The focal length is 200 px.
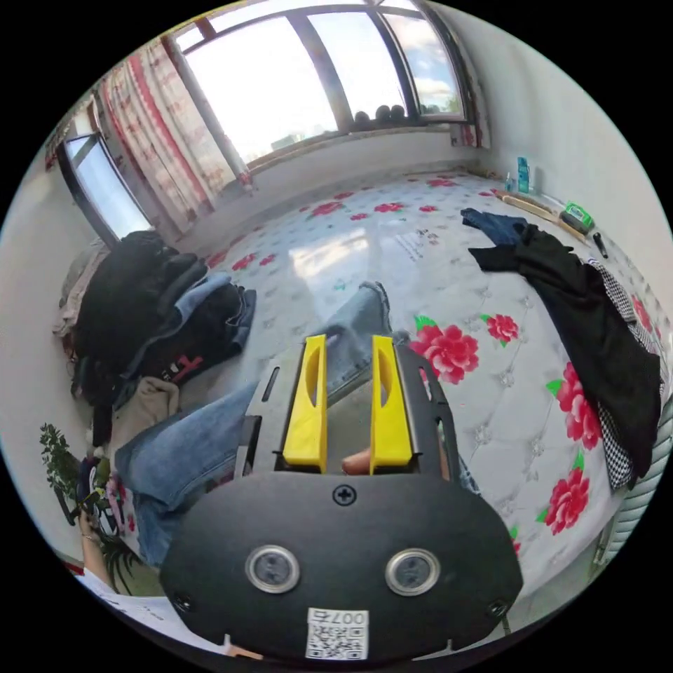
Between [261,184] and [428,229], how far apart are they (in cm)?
121.5

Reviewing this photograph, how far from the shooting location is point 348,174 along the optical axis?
116.2cm

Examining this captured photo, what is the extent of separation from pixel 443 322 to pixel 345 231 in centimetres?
62.2

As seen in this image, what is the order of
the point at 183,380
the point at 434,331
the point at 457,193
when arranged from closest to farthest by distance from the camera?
the point at 434,331 → the point at 183,380 → the point at 457,193

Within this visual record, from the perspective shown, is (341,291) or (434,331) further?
(341,291)

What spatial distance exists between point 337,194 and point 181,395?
150.6 centimetres

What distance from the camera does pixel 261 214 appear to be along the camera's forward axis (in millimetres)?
1251

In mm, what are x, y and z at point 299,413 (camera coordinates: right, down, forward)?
(-15, 28, 73)

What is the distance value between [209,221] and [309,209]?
79.0cm

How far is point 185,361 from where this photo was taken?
1.672 feet

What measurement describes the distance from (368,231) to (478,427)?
790 millimetres

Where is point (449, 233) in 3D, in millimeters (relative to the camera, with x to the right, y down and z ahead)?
(433, -422, 621)

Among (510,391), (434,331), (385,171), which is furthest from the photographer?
(385,171)

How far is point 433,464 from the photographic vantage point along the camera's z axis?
0.054m

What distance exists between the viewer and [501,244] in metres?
0.498

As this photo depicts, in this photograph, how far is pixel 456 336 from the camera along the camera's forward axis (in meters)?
0.403

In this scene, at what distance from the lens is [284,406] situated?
0.246 ft

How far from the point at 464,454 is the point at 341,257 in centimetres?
69.0

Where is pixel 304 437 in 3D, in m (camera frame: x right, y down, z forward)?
(-0.012, 0.034, 0.065)

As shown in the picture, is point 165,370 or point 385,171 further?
point 385,171

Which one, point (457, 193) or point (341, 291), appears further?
point (457, 193)

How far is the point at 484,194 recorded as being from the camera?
0.776m

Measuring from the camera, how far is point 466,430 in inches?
11.62
